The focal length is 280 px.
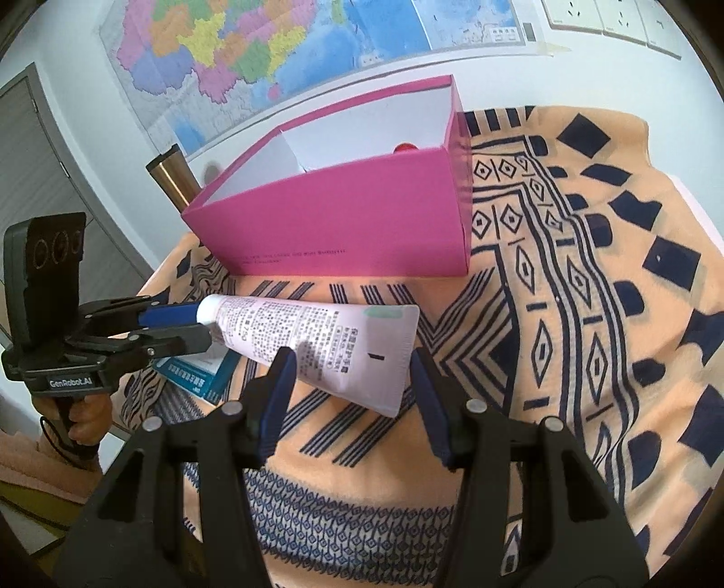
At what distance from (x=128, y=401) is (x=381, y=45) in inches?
22.83

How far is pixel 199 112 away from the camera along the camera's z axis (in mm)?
466

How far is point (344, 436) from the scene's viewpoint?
5.92 inches

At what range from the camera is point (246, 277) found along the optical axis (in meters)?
0.319

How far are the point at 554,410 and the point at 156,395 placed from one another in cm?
35.1

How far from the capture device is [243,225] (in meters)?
0.242

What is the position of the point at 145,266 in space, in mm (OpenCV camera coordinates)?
(-1128, -97, 1219)

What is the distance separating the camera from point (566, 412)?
4.07 inches

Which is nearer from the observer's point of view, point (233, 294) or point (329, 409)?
point (329, 409)

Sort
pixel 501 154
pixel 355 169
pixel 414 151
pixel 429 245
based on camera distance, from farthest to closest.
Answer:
pixel 501 154
pixel 429 245
pixel 355 169
pixel 414 151

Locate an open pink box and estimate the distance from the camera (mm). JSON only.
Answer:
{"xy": [340, 217], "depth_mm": 197}

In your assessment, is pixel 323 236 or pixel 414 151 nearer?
pixel 414 151

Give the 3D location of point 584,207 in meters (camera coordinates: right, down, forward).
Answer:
(0.223, -0.073, 0.188)

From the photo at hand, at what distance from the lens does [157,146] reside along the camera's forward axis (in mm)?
596

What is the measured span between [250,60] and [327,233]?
0.409m

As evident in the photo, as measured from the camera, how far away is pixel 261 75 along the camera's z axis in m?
0.369

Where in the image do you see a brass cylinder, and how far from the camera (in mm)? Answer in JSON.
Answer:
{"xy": [174, 181], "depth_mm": 444}

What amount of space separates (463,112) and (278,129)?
289 mm

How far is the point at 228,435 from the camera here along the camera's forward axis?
6.4 cm
